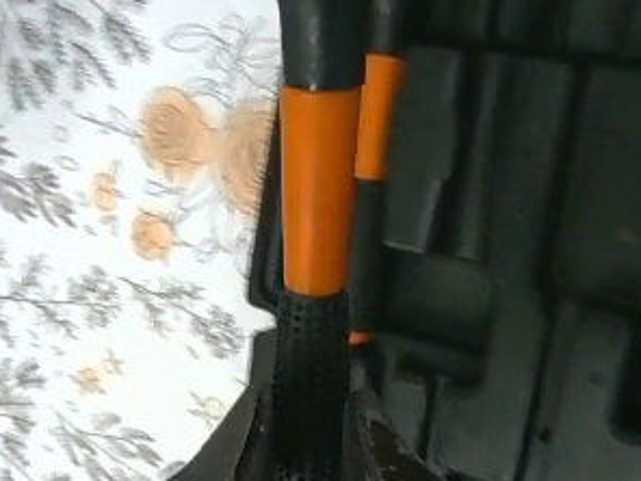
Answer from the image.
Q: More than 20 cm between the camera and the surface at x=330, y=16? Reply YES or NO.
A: NO
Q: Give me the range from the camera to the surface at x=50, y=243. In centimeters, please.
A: The camera is 33.4 cm from the surface at x=50, y=243.
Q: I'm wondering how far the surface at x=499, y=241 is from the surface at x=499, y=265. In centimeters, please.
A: About 0.6 cm, straight-line.
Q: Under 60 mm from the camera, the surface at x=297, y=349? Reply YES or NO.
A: NO
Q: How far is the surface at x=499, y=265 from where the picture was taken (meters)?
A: 0.210 m from the camera.
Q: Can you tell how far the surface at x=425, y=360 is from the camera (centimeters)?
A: The camera is 22.6 cm from the surface at x=425, y=360.
